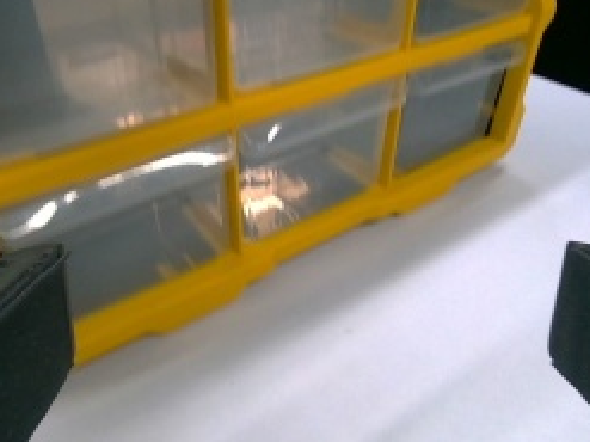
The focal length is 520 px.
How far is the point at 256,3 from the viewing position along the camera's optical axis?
233 millimetres

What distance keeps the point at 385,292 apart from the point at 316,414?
9.5 cm

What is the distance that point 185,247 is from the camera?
28.2cm

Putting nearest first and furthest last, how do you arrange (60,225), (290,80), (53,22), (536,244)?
1. (53,22)
2. (60,225)
3. (290,80)
4. (536,244)

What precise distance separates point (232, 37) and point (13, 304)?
0.19 meters

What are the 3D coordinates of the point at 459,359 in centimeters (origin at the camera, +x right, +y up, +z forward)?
(8.7, -7.4, 28.0)

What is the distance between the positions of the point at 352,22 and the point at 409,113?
9.4 cm

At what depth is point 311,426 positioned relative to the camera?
0.803 feet

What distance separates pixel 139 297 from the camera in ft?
0.90

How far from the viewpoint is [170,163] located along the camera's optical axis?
237 millimetres

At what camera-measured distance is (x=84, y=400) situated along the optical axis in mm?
250

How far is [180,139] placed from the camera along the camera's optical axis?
0.773 ft

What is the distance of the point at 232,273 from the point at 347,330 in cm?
7.2

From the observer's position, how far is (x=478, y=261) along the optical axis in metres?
0.34

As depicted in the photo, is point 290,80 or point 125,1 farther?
point 290,80

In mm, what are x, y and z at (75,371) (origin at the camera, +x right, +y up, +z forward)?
(-116, -80, 263)

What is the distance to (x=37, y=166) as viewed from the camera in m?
0.20

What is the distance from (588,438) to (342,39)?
0.23 m

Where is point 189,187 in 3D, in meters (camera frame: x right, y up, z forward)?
(-0.054, 0.017, 0.264)

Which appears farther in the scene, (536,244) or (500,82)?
(500,82)

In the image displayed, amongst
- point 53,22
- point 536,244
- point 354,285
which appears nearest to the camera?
point 53,22

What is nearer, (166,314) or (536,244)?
(166,314)

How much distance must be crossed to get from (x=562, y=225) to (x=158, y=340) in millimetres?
286
